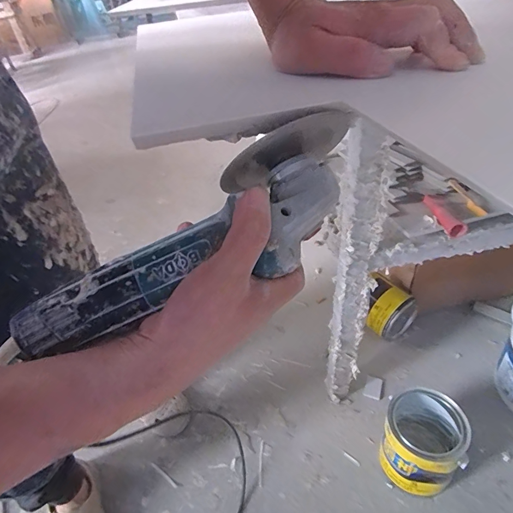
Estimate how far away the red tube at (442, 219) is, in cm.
62.8
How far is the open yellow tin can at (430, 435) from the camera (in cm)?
73.5
